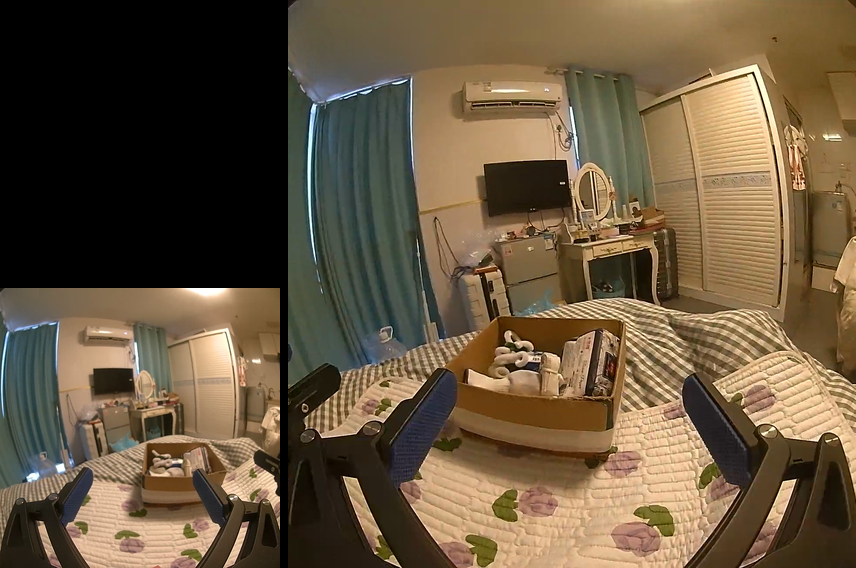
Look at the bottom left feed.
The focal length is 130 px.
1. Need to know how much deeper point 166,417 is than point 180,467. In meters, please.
2.22 meters
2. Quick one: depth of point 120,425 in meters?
1.87 meters
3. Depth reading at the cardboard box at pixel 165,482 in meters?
0.27 meters
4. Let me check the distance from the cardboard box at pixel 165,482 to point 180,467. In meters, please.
0.06 meters
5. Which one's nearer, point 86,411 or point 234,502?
point 234,502
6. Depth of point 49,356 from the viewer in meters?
1.50 meters
